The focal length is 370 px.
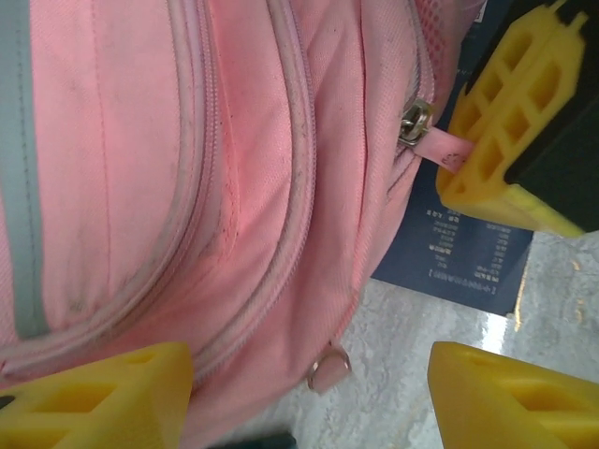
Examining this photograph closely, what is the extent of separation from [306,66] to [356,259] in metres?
0.061

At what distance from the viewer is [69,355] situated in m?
0.108

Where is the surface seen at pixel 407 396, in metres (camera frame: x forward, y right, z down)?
(0.200, 0.057, 0.094)

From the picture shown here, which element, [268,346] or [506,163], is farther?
[268,346]

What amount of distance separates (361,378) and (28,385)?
0.551 feet

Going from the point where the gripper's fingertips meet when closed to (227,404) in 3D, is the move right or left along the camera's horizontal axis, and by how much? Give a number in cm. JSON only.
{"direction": "left", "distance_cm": 2.5}

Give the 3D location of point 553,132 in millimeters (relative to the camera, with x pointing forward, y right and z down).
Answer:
(83, 57, -21)

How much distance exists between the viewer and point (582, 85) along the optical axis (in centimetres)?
7.7

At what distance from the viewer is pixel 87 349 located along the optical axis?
0.109m

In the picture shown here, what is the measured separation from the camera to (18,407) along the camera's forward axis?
0.202 feet

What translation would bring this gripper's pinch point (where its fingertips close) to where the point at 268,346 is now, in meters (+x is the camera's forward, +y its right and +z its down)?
(0.025, -0.013, 0.004)

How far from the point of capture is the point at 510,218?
0.361ft

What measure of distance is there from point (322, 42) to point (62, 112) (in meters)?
0.084

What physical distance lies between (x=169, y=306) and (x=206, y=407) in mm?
34

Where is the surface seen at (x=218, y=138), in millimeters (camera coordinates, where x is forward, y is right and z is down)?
(115, -27, -27)

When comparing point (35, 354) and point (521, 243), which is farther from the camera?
point (521, 243)

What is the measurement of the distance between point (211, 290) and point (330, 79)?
76 mm

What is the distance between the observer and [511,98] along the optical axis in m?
0.100

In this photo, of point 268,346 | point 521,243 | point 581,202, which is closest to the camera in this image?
point 581,202

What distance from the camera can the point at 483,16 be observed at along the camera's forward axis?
19.9 cm

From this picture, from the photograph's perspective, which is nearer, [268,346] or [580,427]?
[580,427]

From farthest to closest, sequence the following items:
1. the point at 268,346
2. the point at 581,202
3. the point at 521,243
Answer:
the point at 521,243 > the point at 268,346 > the point at 581,202

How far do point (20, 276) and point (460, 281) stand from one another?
0.600 feet

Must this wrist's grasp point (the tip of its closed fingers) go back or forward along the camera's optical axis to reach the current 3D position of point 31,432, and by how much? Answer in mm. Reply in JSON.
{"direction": "back", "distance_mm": 34}

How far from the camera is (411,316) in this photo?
7.98 inches

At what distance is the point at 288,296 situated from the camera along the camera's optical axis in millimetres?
120

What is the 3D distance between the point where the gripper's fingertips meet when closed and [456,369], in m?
0.035
